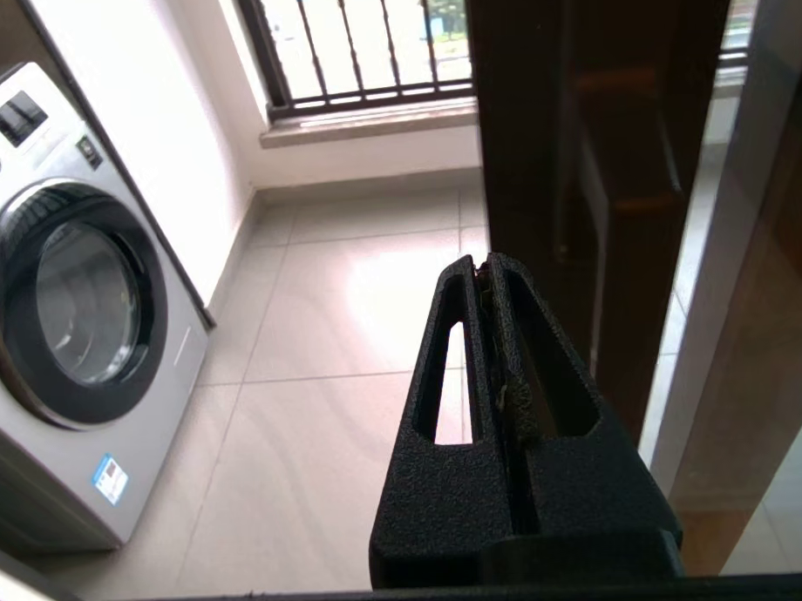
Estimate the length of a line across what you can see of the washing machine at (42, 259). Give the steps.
Actual span ≈ 97.7 cm
Edge pixels: (42, 70), (42, 552)
Span in pixels = 552 - 70 = 482 px
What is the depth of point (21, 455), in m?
0.959
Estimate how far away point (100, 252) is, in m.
1.187
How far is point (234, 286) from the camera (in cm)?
160.3
